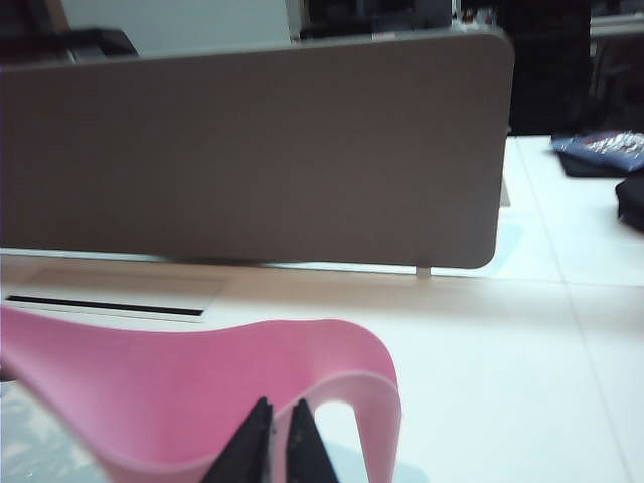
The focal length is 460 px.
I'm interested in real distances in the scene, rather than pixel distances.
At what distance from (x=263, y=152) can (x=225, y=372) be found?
420 mm

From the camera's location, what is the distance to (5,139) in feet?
2.49

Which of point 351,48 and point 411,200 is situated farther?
point 411,200

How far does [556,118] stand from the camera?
108.45 inches

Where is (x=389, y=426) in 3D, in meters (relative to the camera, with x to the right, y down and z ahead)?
(0.042, 0.127, 0.313)

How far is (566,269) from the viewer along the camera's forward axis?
0.71 m

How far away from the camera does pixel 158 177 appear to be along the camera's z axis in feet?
2.41

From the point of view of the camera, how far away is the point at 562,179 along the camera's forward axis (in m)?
1.01

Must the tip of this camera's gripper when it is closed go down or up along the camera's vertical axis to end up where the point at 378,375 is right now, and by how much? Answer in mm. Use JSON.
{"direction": "down", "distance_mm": 49}

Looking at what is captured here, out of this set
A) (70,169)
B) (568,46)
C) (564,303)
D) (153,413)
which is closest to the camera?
(153,413)

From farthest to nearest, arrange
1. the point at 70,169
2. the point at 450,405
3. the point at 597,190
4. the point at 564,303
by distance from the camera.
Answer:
the point at 597,190 > the point at 70,169 > the point at 564,303 > the point at 450,405

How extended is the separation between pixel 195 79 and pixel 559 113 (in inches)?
104.99

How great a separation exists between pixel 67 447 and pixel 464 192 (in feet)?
1.90

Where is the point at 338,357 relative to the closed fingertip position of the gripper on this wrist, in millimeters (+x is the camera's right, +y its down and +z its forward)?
(16, 43, 216)

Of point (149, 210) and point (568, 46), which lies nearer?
point (149, 210)

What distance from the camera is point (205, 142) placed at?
0.69 m

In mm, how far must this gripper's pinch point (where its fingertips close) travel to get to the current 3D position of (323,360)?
221

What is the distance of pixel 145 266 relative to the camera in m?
0.85

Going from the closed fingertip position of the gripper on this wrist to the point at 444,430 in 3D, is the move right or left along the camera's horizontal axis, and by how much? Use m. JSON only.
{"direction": "right", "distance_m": 0.131}

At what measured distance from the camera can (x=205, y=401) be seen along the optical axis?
312 millimetres

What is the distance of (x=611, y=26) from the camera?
9.367 feet

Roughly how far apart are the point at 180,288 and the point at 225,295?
8.9cm

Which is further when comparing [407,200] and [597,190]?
[597,190]

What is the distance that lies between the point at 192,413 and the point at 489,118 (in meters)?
0.49

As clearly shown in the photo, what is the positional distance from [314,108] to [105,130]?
0.34 meters

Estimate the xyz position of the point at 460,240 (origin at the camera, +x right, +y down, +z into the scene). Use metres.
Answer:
(0.198, 0.001, 0.685)

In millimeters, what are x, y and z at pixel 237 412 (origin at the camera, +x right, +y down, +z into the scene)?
(-60, 116, 309)
